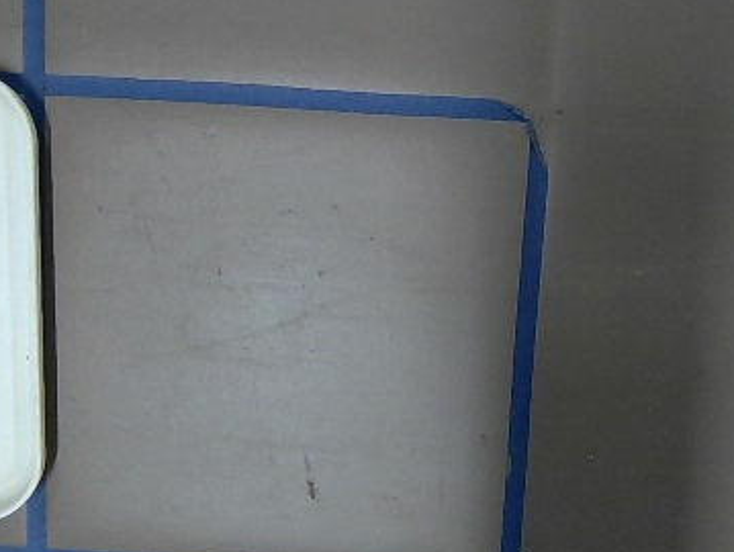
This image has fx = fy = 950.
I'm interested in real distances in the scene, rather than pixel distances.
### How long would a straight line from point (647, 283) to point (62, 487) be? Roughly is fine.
12 inches

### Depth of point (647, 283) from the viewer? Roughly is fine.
18 inches

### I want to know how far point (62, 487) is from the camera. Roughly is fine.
20 inches

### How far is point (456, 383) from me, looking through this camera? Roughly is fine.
18 inches

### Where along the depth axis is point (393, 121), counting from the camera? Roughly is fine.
18 inches

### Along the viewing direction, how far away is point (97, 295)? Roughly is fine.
19 inches

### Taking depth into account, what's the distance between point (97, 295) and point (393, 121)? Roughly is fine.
7 inches

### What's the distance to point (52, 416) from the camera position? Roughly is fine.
19 inches

